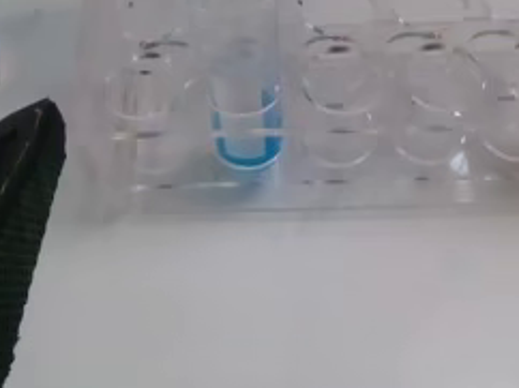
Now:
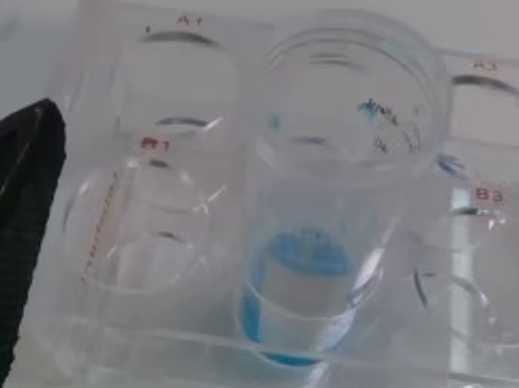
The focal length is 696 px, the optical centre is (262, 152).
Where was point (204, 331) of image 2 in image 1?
[195, 177]
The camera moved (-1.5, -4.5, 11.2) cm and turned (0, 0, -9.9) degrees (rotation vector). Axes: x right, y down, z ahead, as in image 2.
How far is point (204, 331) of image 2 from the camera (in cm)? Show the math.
In image 1: (195, 177)
Lens distortion: small
Corrected for the turn = (195, 177) rotated by (0, 0, 9.9) degrees = (192, 165)
Parallax in y = 165 − 331 = -166 px
Pixels from centre = 165 − 152 = 13 px
Depth = (focal length × move down − pixels from centre × move ahead) ÷ parallax = (696 × (-4.5) − 13 × 11.2) ÷ (-166) = (-3132 − 145.6) ÷ (-166) = -3277.6 ÷ (-166) = 19.7 cm
